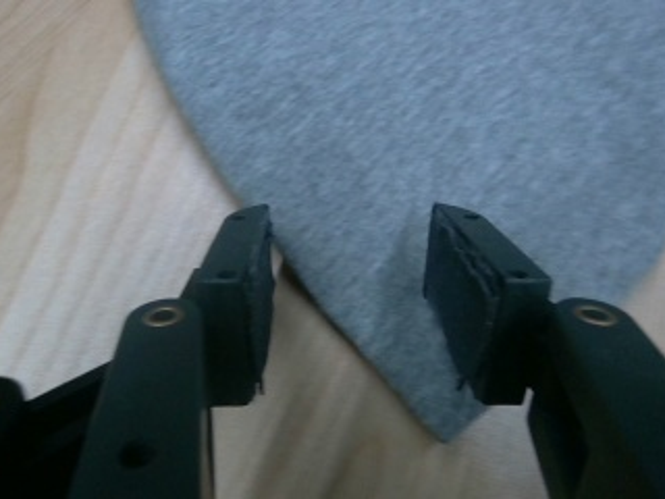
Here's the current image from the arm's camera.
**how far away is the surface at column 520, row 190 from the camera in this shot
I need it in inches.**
The depth is 4.8 inches.

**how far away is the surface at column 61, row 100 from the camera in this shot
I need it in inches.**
The depth is 5.1 inches.

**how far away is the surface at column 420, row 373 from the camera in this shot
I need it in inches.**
The depth is 3.9 inches.

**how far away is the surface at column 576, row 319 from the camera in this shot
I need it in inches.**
The depth is 2.7 inches.

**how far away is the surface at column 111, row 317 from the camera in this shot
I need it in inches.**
The depth is 4.1 inches.

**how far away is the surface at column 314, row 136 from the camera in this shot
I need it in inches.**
The depth is 4.6 inches.

